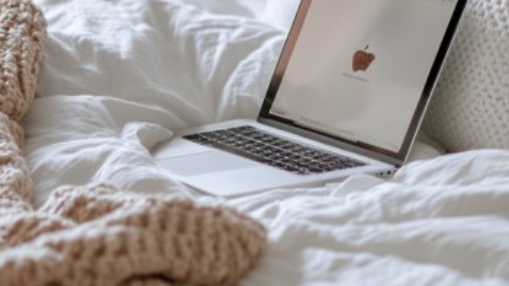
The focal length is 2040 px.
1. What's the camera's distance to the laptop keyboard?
2.76 m
